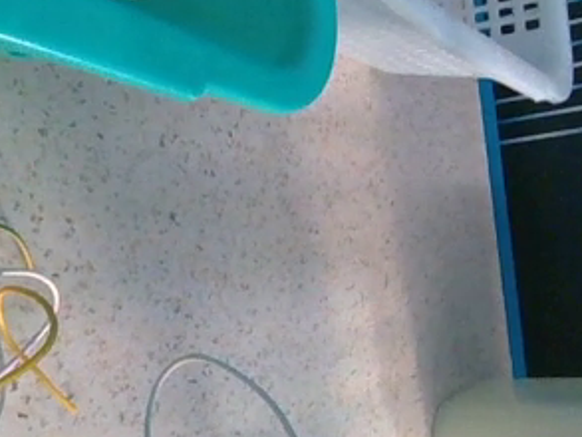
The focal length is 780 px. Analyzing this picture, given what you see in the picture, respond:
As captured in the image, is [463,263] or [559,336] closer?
[463,263]

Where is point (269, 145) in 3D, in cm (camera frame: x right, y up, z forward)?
(-1.1, 3.6, 38.5)

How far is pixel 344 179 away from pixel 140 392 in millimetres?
197

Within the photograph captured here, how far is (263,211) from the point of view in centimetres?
37.5

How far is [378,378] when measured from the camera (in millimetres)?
454

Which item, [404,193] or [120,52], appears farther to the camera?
[404,193]

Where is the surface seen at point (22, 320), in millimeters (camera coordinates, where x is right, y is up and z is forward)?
(-90, -34, 252)

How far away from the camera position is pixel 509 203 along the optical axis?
703 millimetres

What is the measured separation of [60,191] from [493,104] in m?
0.514

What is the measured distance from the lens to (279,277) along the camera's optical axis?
1.247 feet

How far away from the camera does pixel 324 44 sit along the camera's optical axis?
0.730ft

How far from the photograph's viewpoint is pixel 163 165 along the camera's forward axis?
318 millimetres

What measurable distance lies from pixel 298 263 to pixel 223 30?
18.8 cm

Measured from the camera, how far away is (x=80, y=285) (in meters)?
0.275

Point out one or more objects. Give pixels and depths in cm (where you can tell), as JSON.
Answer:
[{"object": "teal basket", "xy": [211, 42]}, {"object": "table", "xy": [231, 213], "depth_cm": 35.5}]

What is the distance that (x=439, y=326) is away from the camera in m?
0.535

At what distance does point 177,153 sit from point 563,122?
0.452 meters
